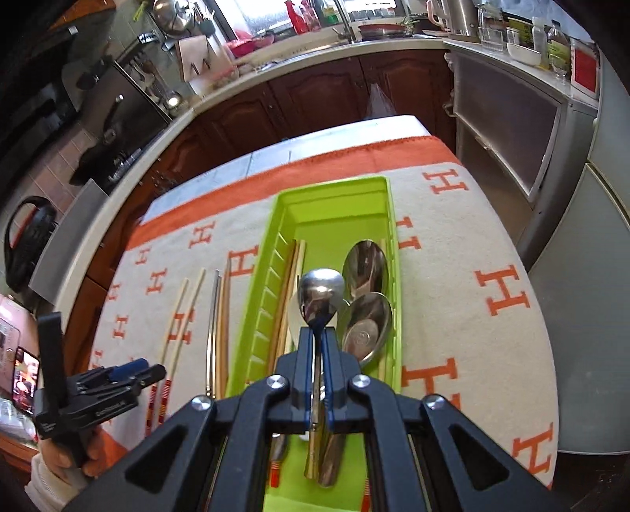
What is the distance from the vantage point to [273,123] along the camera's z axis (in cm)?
87.1

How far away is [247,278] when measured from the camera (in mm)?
262

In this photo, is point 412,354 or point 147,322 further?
point 147,322

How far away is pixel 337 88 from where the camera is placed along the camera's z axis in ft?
2.431

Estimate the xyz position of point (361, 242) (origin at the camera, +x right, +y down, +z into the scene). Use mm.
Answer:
(38, -24, 199)

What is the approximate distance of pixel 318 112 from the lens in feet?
2.736

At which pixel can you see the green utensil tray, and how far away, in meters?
(335, 197), 0.243 meters

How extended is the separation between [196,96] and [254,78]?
1.301 feet

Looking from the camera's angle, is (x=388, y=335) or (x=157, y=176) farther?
(x=157, y=176)

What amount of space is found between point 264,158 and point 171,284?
28.3cm

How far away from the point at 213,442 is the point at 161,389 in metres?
0.236

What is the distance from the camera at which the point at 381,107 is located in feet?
2.498

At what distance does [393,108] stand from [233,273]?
0.932m

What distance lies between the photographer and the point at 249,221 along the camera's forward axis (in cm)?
31.7

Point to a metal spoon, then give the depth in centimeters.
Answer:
(321,294), 13.5 centimeters

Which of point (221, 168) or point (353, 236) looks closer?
point (353, 236)

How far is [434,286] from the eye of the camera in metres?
0.190

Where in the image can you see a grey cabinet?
[512,118]

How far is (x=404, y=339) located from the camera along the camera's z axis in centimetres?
17.7

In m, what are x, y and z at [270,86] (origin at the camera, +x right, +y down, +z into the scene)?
(-0.178, -0.727, 0.728)
